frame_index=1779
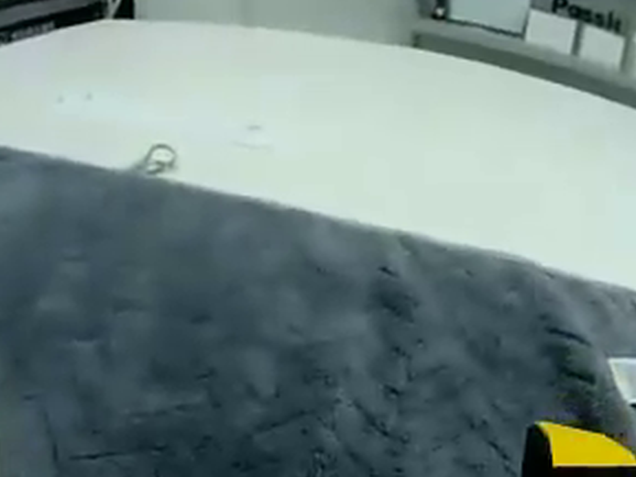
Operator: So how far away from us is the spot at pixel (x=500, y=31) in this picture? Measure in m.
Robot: 1.897
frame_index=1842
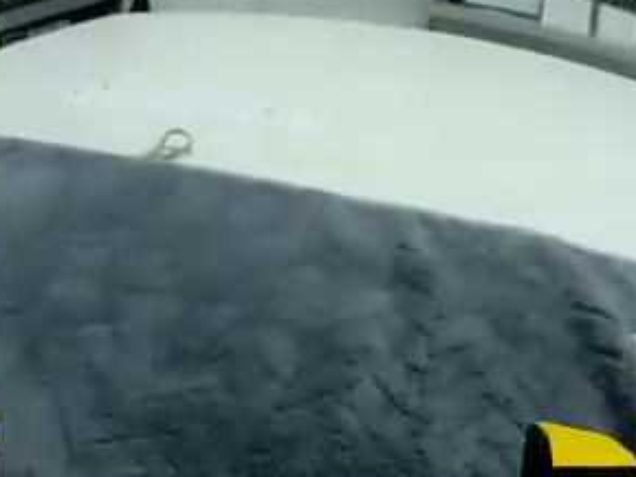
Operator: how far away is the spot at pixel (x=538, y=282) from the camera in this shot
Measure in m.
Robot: 0.215
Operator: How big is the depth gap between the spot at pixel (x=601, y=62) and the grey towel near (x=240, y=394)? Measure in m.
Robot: 1.849
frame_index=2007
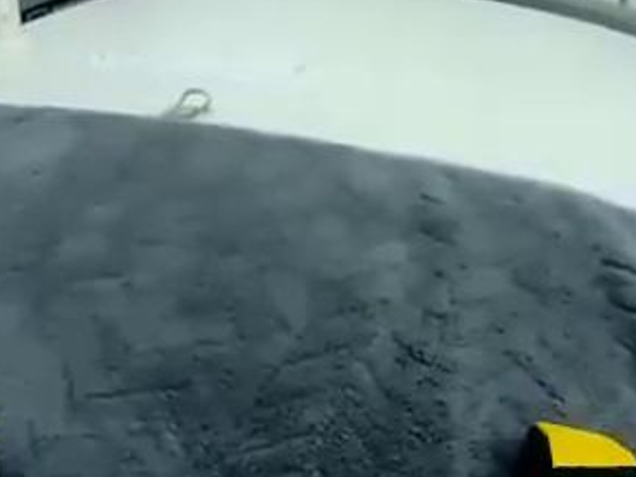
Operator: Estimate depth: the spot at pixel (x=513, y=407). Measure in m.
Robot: 0.134
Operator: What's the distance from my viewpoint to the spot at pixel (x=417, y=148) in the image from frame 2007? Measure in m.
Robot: 0.269
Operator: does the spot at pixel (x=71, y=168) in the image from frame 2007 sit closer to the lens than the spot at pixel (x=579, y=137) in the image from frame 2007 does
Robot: yes
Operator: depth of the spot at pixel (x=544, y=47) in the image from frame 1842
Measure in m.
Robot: 2.084
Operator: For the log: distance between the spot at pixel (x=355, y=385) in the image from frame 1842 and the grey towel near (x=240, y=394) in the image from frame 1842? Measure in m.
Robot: 0.041
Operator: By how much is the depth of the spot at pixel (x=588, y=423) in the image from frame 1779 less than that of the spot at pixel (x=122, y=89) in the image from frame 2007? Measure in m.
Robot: 0.199
